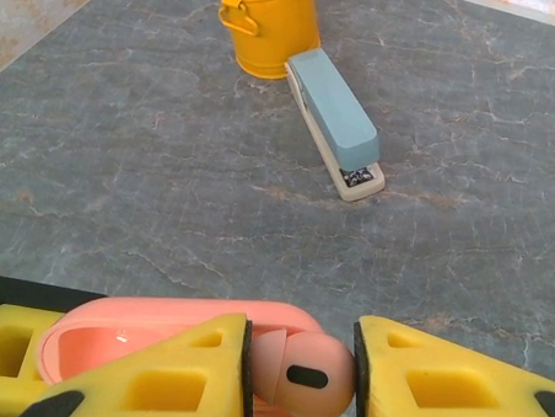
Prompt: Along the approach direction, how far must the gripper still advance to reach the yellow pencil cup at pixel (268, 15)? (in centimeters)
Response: About 37.3 cm.

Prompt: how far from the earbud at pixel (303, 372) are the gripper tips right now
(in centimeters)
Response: About 1.1 cm.

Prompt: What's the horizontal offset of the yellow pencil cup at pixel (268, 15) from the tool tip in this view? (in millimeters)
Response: Left by 35 mm.

